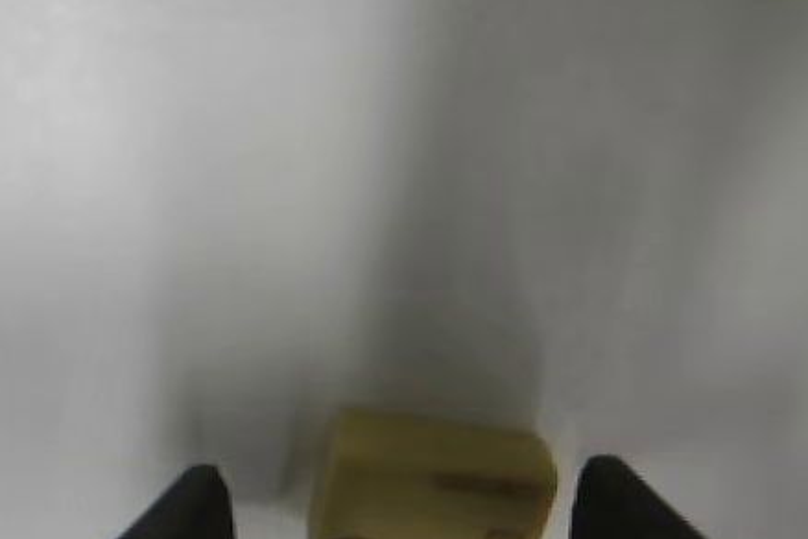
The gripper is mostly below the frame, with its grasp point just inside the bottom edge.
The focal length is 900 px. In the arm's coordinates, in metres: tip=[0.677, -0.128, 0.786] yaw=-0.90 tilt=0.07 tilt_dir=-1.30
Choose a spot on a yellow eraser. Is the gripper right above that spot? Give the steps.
Yellow eraser: pixel (423, 499)
Going straight down, the gripper lands at: (408, 527)
Gap right in the image ≈ 0.002 m
Gap up in the image ≈ 0.005 m
Image right, in the arm's axes = (cos(yaw), sin(yaw)) = (cos(-0.90), sin(-0.90)) = (0.622, -0.783)
Image up, in the arm's axes = (-sin(yaw), cos(yaw)) = (0.783, 0.622)
Move = gap right × image right + gap up × image up = 0.002 × (0.622, -0.783) + 0.005 × (0.783, 0.622) = (0.005, 0.002) m
Goal = tip + move = (0.677, -0.128) + (0.005, 0.002) = (0.682, -0.126) m
Distance to move = √(0.005² + 0.002²) = 0.005 m
Lined up (within 0.02 m)? 0.005 < 0.02, so yes
